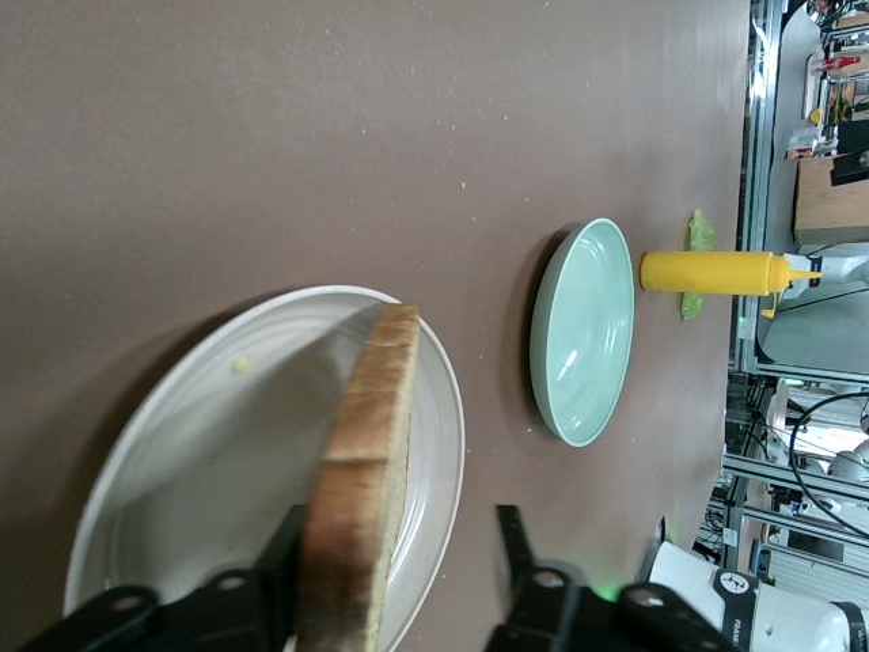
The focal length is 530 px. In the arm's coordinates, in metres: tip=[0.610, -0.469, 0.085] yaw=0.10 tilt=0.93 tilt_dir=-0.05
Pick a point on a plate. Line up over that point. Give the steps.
Plate: pixel (205, 435)
Going straight down, the gripper lands at: (237, 457)
Offset right in the image ~ -0.013 m
Offset up in the image ~ 0.014 m
Image right, in the arm's axes = (cos(yaw), sin(yaw)) = (cos(0.10), sin(0.10)) = (0.995, 0.100)
Image up, in the arm's axes = (-sin(yaw), cos(yaw)) = (-0.100, 0.995)
Move = offset right * image right + offset up * image up = -0.013 * (0.995, 0.100) + 0.014 * (-0.100, 0.995) = (-0.014, 0.013) m
Target = tip + move = (0.610, -0.469) + (-0.014, 0.013) = (0.596, -0.456) m
Distance to move = sqrt((-0.014)**2 + 0.013**2) = 0.019 m
Lined up to begin with (within 0.02 m)? 0.019 < 0.02, so yes
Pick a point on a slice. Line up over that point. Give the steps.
Slice: pixel (368, 463)
Going straight down, the gripper lands at: (237, 457)
Offset right in the image ~ -0.022 m, ignoring height (the point only appears right of the landing spot because of the viewpoint)
Offset up in the image ~ 0.033 m
Image right, in the arm's axes = (cos(yaw), sin(yaw)) = (cos(0.10), sin(0.10)) = (0.995, 0.100)
Image up, in the arm's axes = (-sin(yaw), cos(yaw)) = (-0.100, 0.995)
Move = offset right * image right + offset up * image up = -0.022 * (0.995, 0.100) + 0.033 * (-0.100, 0.995) = (-0.025, 0.031) m
Target = tip + move = (0.610, -0.469) + (-0.025, 0.031) = (0.585, -0.438) m
Distance to move = sqrt((-0.025)**2 + 0.031**2) = 0.040 m
Lined up to begin with (within 0.02 m)? 0.040 >= 0.02, so no
